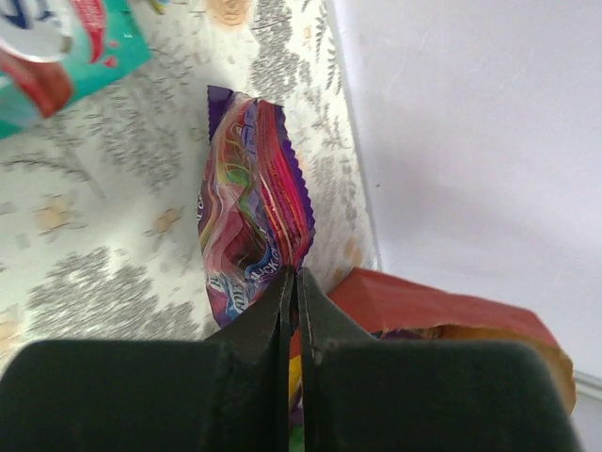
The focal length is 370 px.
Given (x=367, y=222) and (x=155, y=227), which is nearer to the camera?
(x=155, y=227)

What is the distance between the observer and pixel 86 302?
0.188 metres

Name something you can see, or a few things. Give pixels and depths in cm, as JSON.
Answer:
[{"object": "crinkled purple snack packet", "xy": [249, 217], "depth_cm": 15.0}]

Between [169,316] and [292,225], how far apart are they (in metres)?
0.141

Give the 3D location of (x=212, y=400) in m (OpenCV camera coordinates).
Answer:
(-0.008, 0.016, 0.033)

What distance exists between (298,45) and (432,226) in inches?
12.84

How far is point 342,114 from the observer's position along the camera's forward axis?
0.380 metres

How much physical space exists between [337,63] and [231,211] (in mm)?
251

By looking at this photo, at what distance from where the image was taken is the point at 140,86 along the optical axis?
0.619 feet

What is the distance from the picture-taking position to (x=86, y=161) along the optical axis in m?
0.174

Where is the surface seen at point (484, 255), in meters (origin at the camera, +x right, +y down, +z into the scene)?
(0.254, 0.042, 0.509)

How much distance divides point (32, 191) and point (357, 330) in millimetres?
153

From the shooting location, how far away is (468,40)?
0.310 meters

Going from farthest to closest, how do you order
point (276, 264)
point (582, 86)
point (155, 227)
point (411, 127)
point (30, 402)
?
1. point (411, 127)
2. point (582, 86)
3. point (155, 227)
4. point (276, 264)
5. point (30, 402)

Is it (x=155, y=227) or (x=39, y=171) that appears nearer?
(x=39, y=171)

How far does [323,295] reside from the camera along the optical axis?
11.3cm

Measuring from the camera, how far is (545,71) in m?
0.298

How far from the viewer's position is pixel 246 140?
0.491 ft
